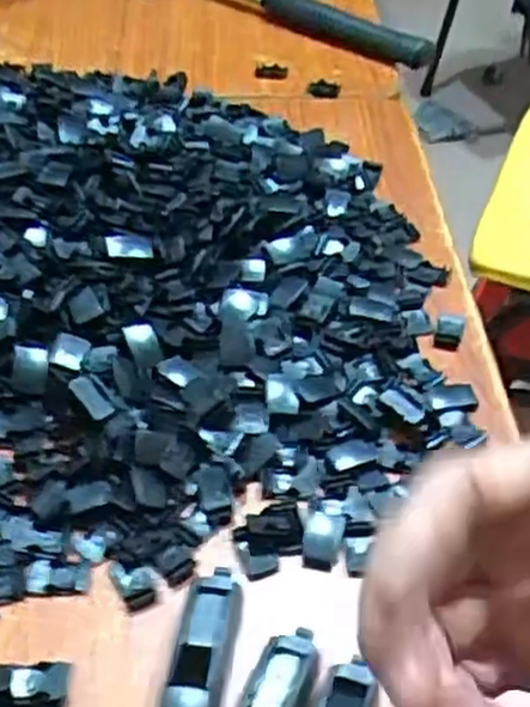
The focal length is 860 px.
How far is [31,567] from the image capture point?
28.8 centimetres

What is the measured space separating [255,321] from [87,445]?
0.091 meters

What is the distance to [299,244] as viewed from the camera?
0.410m

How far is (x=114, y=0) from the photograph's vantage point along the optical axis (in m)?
0.621

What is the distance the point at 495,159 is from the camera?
1.805 meters

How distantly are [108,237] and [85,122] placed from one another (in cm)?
9.4

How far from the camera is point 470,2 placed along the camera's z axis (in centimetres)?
203.2

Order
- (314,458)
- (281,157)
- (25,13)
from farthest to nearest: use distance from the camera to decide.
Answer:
(25,13), (281,157), (314,458)

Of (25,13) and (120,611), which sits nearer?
(120,611)

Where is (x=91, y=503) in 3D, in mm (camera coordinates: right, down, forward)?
(-62, 54, 303)

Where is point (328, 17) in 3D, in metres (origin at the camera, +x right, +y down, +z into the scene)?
(0.043, -0.219, 0.591)

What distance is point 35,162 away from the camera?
410mm

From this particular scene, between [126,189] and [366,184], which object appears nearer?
[126,189]

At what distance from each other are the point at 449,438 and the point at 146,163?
200 mm

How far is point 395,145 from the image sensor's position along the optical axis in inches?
19.82

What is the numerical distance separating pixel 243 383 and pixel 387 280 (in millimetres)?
97

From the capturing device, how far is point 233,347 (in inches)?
14.09

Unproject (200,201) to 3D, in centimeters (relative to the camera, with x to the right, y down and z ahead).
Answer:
(-3.0, -6.9, 41.0)

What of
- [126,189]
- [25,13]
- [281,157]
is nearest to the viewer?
[126,189]

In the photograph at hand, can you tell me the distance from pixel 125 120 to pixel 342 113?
0.461 feet

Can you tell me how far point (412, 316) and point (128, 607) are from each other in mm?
184

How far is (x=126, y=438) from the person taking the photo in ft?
1.049

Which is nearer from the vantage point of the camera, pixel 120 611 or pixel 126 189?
pixel 120 611
